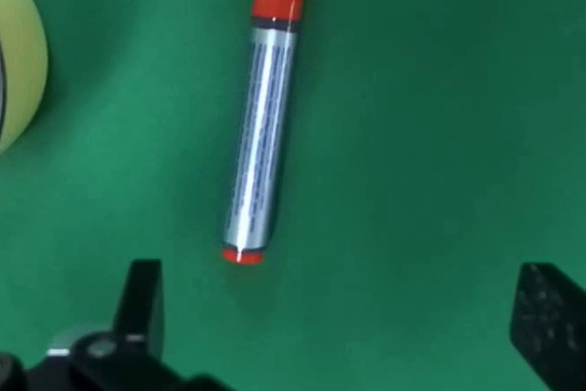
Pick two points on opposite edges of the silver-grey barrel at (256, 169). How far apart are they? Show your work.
True size ≈ 9.0 cm
Edge pixels: (243, 262), (276, 28)
Apparent size = sqrt((276 - 243)^2 + (262 - 28)^2) = 236 px
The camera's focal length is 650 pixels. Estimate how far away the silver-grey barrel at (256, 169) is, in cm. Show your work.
Distance from the camera = focal length * true size / apparent size = 650 * 9.0 / 236 = 24.8 cm
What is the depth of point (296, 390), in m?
0.295
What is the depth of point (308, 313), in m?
0.284
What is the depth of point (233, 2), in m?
0.243
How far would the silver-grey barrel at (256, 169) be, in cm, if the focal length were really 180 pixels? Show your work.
Distance from the camera = focal length * true size / apparent size = 180 * 9.0 / 236 = 6.9 cm
